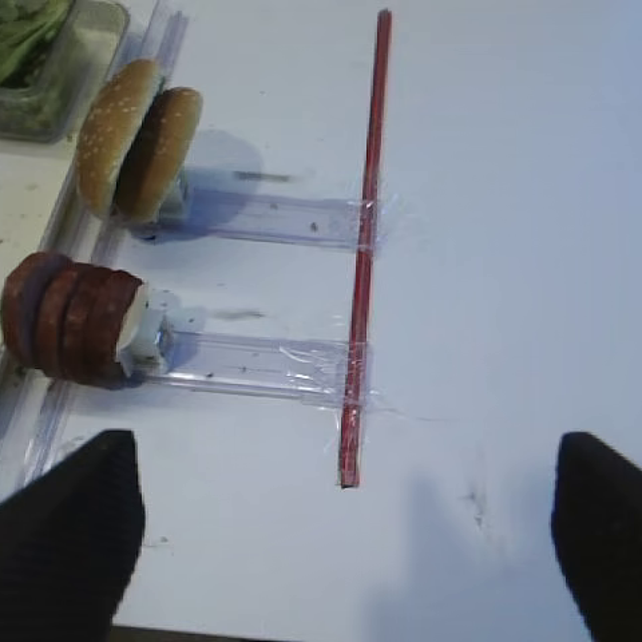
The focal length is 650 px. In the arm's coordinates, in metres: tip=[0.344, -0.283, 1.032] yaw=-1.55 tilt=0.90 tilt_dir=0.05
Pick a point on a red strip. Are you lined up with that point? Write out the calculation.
Red strip: at (352, 413)
Where the gripper would land, going straight down: (358, 605)
Error right in the picture: about -0.003 m
Error up in the picture: about 0.100 m
Picture right, in the arm's axes = (cos(yaw), sin(yaw)) = (cos(-1.55), sin(-1.55)) = (0.021, -1.000)
Picture up, in the arm's axes = (-sin(yaw), cos(yaw)) = (1.000, 0.021)
Move = error right * picture right + error up * picture up = -0.003 * (0.021, -1.000) + 0.100 * (1.000, 0.021) = (0.100, 0.005) m
Goal = tip + move = (0.344, -0.283) + (0.100, 0.005) = (0.444, -0.278) m
Length of the move = sqrt(0.100^2 + 0.005^2) = 0.100 m
Lined up (within 0.02 m)? 0.100 >= 0.02, so no
